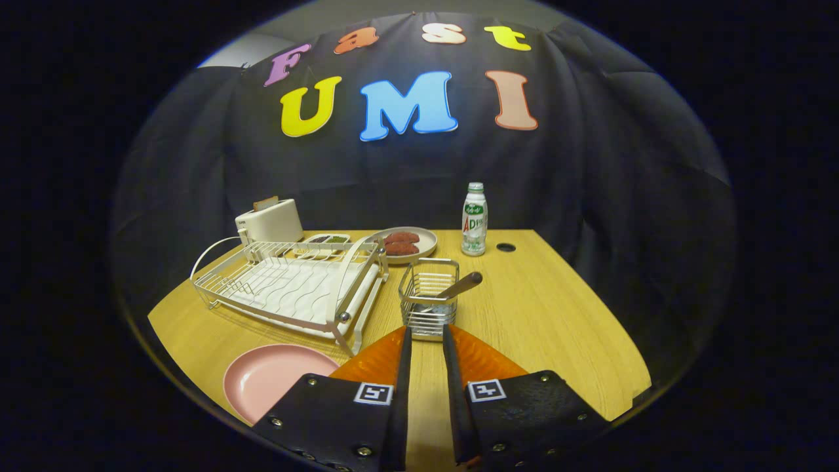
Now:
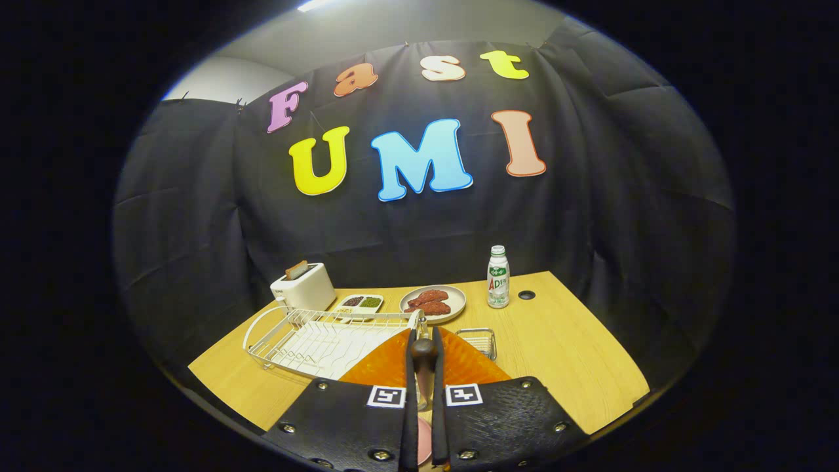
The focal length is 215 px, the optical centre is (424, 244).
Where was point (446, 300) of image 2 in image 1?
[416, 243]
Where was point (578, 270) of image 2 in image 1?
[565, 235]
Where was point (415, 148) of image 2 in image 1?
[403, 94]
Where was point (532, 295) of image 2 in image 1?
[512, 248]
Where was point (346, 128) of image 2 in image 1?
[338, 78]
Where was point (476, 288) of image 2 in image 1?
[451, 235]
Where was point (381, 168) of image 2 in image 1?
[367, 111]
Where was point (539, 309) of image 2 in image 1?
[519, 263]
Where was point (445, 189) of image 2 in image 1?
[428, 131]
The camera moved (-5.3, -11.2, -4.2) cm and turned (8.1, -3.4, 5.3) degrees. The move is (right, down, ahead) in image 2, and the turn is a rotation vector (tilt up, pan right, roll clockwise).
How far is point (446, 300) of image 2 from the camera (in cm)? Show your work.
Same point in image 1: (416, 243)
Lens distortion: too large to triangulate
Estimated depth ≈ 64.2 cm
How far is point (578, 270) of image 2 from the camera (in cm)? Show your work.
Same point in image 1: (565, 235)
Lens distortion: too large to triangulate
Estimated depth ≈ 73.5 cm
